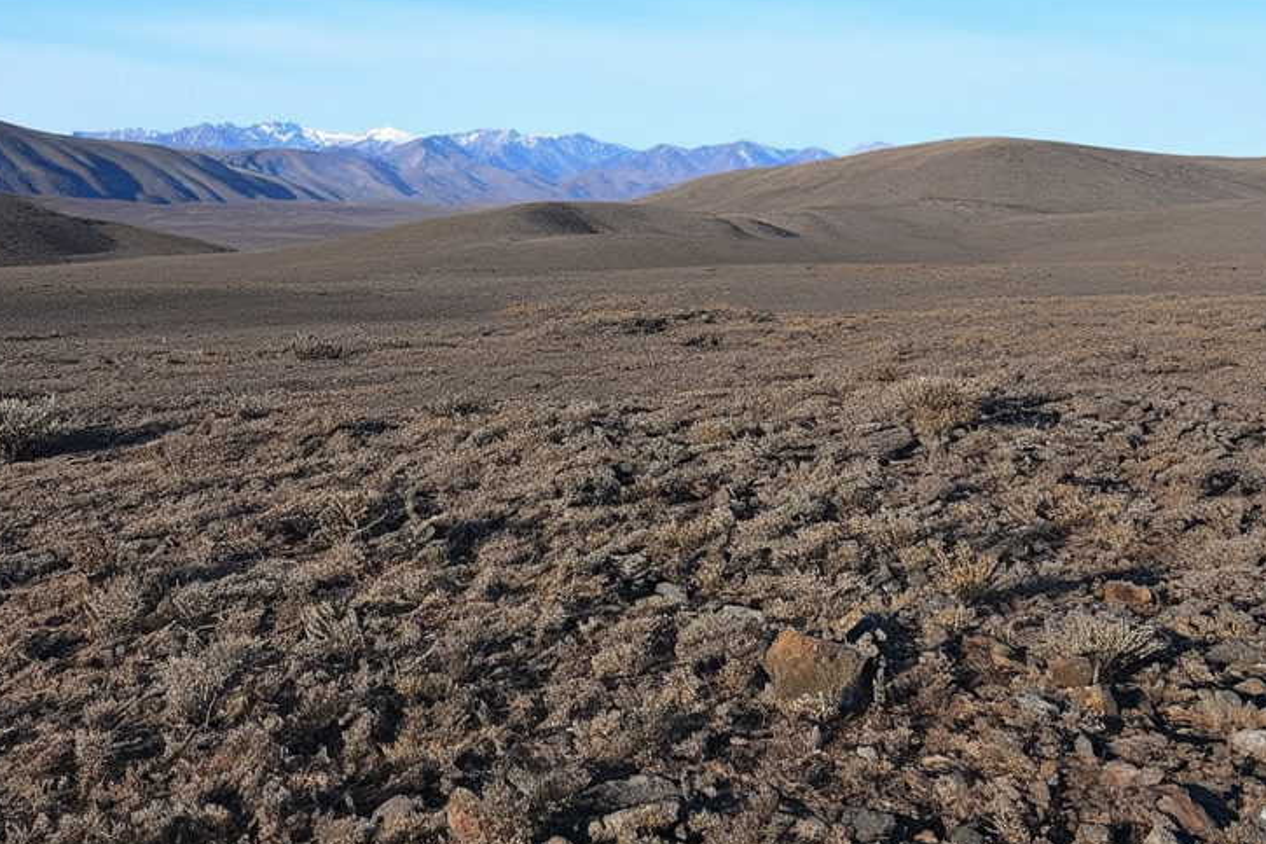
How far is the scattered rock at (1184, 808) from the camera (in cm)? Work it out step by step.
Endpoints: (1159, 787), (1215, 833)
Real size ≈ 26.2 cm
Apparent size = √((1215 - 1159)² + (833 - 787)²) = 72 px
Focal length ≈ 1270 px
Depth = focal length · real size / apparent size = 1270 · 26.2 / 72 = 462.1 cm
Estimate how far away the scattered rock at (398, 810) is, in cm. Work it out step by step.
Endpoints: (371, 816), (418, 805)
Real size ≈ 18.1 cm
Apparent size = √((418 - 371)² + (816 - 805)²) = 48 px
Depth = focal length · real size / apparent size = 1270 · 18.1 / 48 = 478.9 cm
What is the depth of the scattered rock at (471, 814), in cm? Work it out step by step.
Endpoints: (465, 788), (465, 841)
Real size ≈ 19.6 cm
Apparent size = 841 - 788 = 53 px
Depth = focal length · real size / apparent size = 1270 · 19.6 / 53 = 469.7 cm
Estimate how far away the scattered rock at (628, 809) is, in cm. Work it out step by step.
Endpoints: (587, 795), (682, 795)
Real size ≈ 35.6 cm
Apparent size = 682 - 587 = 95 px
Depth = focal length · real size / apparent size = 1270 · 35.6 / 95 = 475.9 cm
